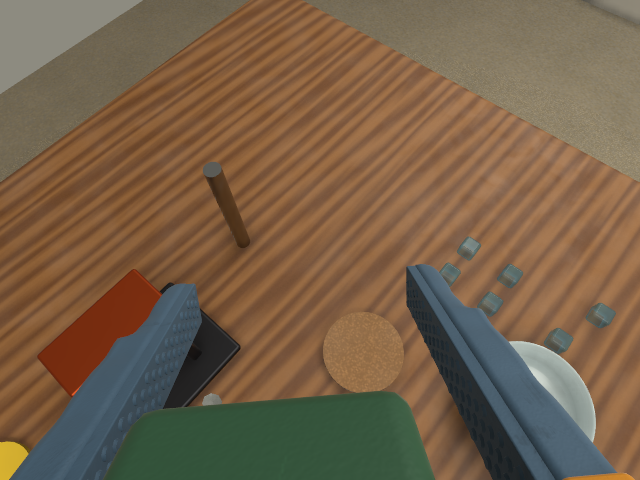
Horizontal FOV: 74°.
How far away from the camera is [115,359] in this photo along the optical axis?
0.116 meters

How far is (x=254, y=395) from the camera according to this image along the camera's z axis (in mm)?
414

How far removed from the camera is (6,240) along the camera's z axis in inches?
19.55

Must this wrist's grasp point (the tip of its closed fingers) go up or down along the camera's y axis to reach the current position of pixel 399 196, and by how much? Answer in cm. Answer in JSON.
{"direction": "up", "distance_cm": 7.3}

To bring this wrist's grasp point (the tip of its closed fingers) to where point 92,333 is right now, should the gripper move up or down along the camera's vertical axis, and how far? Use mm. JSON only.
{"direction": "down", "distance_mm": 55}

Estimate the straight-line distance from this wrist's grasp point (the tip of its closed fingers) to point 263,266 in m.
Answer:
0.311

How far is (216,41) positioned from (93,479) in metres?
0.656

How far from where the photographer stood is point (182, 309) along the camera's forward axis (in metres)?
0.146

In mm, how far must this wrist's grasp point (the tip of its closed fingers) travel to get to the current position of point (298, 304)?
290

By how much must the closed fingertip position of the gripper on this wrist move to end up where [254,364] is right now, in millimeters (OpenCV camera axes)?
(-59, 103, 260)

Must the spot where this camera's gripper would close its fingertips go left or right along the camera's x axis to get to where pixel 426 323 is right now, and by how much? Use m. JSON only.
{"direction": "right", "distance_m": 0.041}

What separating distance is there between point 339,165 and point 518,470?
0.472 metres

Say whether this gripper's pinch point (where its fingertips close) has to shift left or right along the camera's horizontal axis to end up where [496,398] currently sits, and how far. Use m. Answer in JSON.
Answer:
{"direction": "right", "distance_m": 0.045}

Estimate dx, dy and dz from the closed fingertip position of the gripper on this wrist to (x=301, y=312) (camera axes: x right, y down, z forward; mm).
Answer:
(-13, 55, 282)

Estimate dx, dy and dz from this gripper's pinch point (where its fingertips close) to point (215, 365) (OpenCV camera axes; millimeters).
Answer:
(-96, 102, 252)

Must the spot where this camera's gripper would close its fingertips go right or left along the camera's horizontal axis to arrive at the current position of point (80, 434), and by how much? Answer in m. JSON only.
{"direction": "left", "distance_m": 0.043}

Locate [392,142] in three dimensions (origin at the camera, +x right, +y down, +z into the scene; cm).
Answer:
(9.2, -12.4, 54.3)

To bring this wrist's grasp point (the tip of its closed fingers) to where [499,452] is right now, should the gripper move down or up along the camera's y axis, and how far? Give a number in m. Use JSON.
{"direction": "down", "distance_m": 0.022}

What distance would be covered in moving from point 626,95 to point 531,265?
61.94 inches

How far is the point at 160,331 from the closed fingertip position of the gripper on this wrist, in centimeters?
5.6
